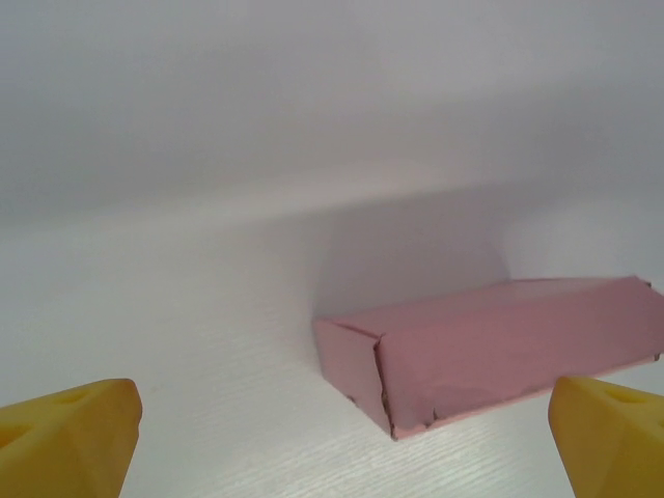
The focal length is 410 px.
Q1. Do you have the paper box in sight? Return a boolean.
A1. true

